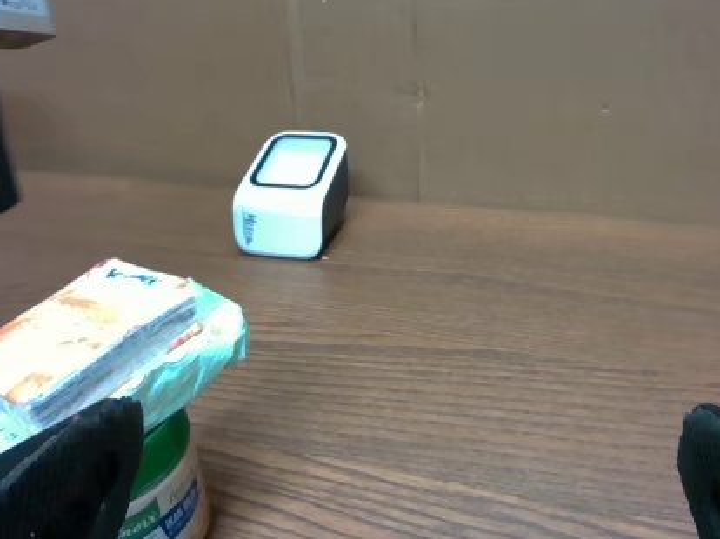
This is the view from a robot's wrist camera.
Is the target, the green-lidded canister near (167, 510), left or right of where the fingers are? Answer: Left.
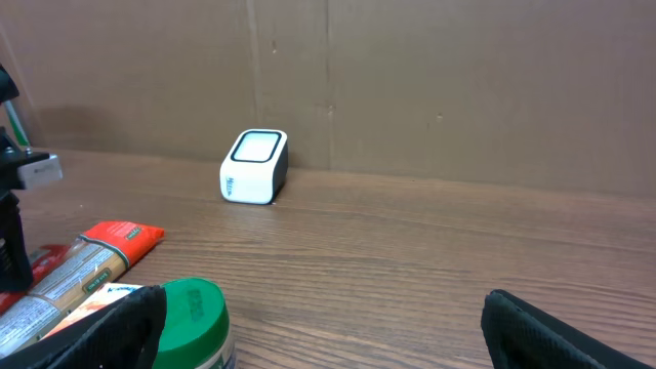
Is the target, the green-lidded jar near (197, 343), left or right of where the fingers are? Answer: Left.
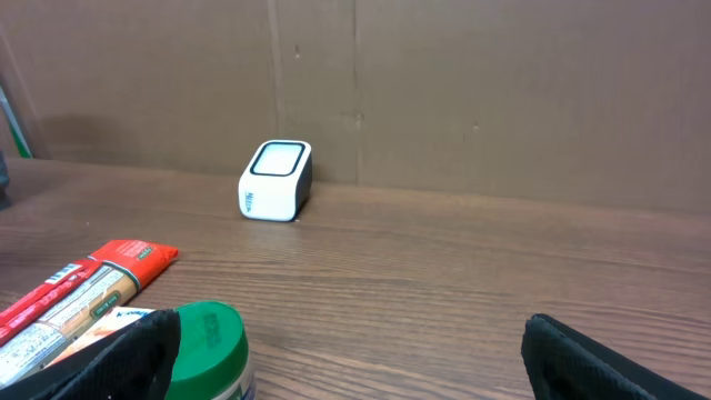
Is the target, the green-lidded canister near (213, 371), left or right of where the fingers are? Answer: Left.
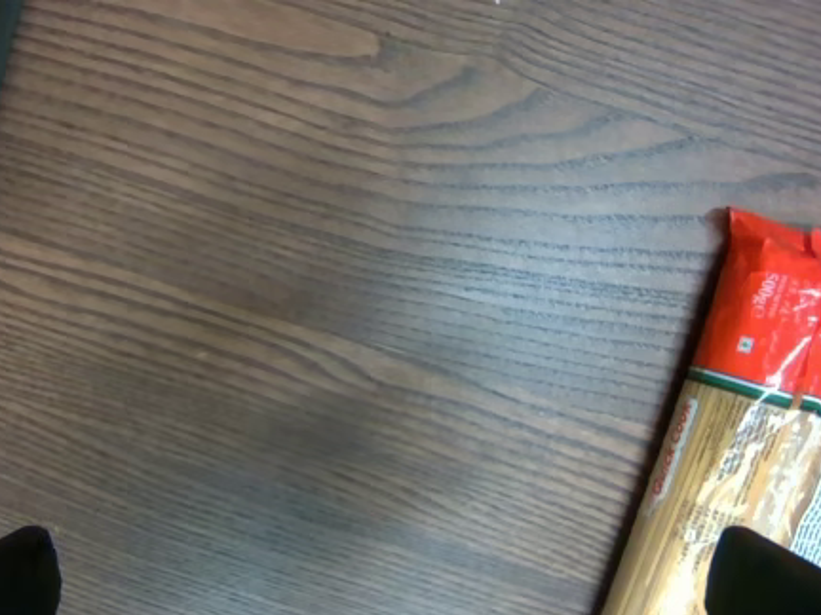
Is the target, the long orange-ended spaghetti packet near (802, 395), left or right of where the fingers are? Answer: Right.
